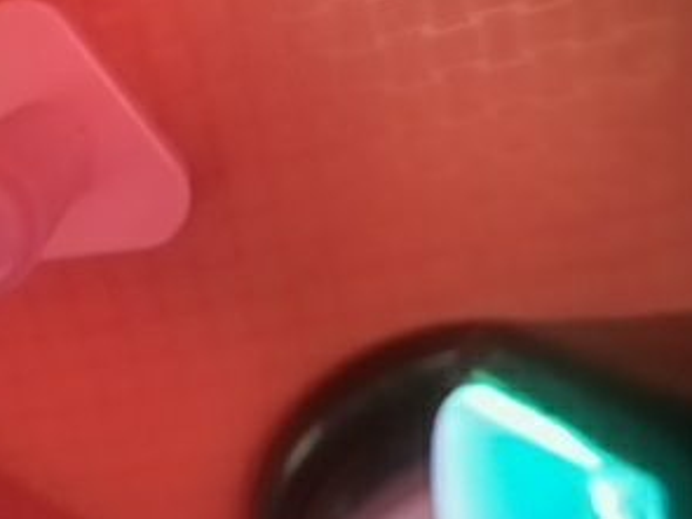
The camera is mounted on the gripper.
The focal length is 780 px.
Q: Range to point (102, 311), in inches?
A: 6 in.
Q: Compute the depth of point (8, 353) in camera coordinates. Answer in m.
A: 0.14 m.
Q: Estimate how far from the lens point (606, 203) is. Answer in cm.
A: 15 cm.
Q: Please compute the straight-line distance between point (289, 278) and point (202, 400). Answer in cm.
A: 3 cm.
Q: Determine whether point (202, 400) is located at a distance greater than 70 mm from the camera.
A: Yes.
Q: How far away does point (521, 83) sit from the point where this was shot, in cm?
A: 14 cm.
